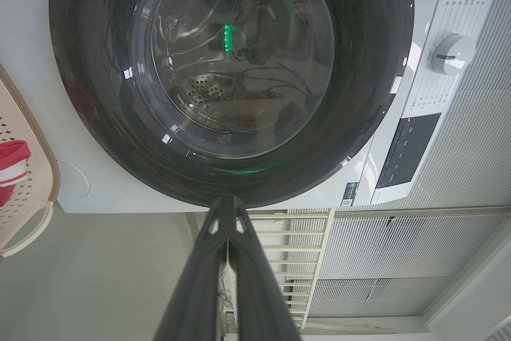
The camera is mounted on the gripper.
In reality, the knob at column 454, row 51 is 5.3 cm wide.
